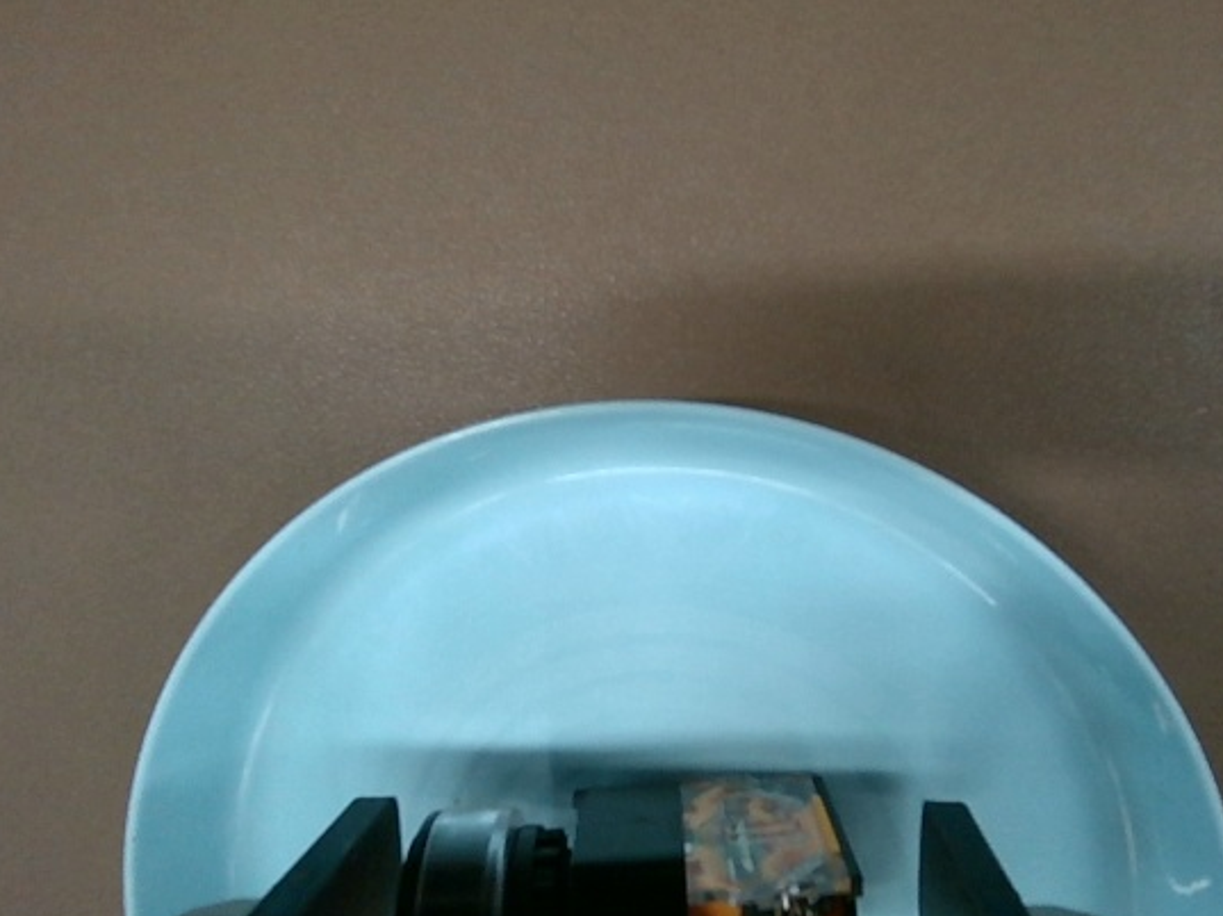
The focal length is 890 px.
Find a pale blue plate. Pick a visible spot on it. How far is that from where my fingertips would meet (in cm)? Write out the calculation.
Where the fingertips would meet: pixel (660, 849), depth ≈ 16.4 cm
Pale blue plate: pixel (550, 602), depth ≈ 14.7 cm
Forward = object depth − fingertip depth = 14.7 − 16.4 = -1.7 cm
Right of the fingertips ≈ -1.7 cm
Down from the fingertips ≈ -4.8 cm
Total distance = √(forward² + right² + down²) = √((-1.7)² + (-1.7)² + (-4.8)²) = 5.4 cm
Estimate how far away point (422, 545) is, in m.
0.15
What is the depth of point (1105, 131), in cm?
13.5
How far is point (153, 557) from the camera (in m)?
0.16
